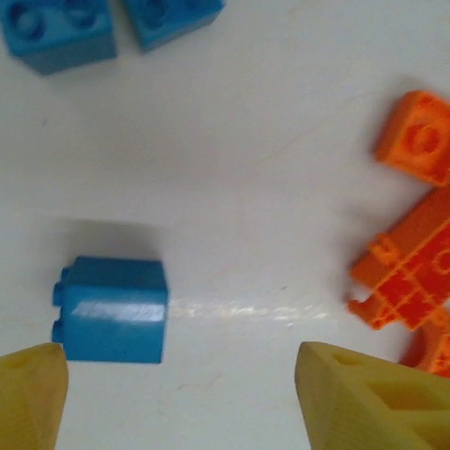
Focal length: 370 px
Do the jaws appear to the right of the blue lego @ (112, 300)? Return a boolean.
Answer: True
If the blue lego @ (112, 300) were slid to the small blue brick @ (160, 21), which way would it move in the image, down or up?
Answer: Up.
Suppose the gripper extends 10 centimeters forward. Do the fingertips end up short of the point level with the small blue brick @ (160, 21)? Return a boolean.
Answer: False
